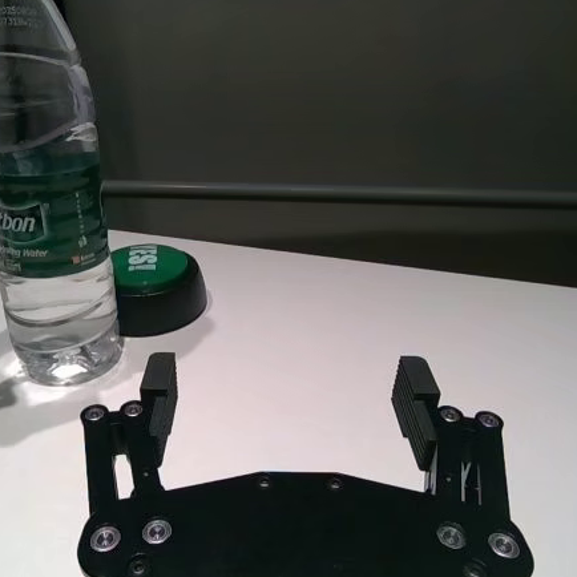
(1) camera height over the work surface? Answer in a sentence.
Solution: The camera is 20.0 cm above the work surface.
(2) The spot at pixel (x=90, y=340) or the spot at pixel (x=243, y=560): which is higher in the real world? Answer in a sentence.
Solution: Of the spot at pixel (x=90, y=340) and the spot at pixel (x=243, y=560), the spot at pixel (x=243, y=560) is higher.
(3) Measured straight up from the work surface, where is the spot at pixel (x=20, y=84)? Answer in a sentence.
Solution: The spot at pixel (x=20, y=84) is 16.4 cm above the work surface.
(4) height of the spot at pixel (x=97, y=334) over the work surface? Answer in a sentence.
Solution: Relative to the work surface, the height of the spot at pixel (x=97, y=334) is 2.5 cm.
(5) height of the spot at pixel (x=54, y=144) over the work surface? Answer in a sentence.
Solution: Relative to the work surface, the height of the spot at pixel (x=54, y=144) is 13.7 cm.
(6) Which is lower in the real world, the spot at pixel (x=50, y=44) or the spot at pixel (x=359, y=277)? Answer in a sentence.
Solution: The one that's lower is the spot at pixel (x=359, y=277).
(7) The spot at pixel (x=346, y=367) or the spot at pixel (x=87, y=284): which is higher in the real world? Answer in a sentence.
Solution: The one that's higher is the spot at pixel (x=87, y=284).
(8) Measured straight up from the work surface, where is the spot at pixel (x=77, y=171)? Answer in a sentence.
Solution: Relative to the work surface, the height of the spot at pixel (x=77, y=171) is 12.1 cm.
